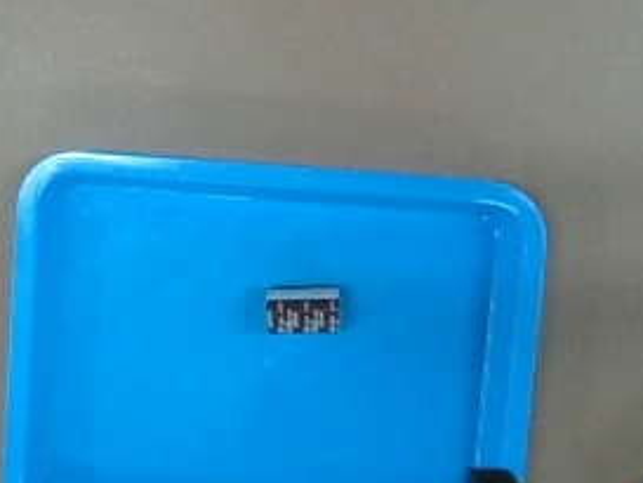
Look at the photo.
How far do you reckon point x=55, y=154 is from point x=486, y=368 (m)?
0.318
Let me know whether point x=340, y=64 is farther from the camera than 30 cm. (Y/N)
Y
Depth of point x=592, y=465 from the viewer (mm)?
635
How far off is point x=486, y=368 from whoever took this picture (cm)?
61.8
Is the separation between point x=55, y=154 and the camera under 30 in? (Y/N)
Y
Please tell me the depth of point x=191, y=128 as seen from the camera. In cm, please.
59.4
